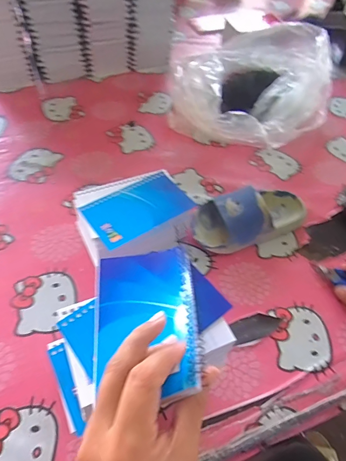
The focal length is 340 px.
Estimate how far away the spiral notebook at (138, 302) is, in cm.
27.0
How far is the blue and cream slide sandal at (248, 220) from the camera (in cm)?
47.9
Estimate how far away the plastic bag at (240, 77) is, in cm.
64.1
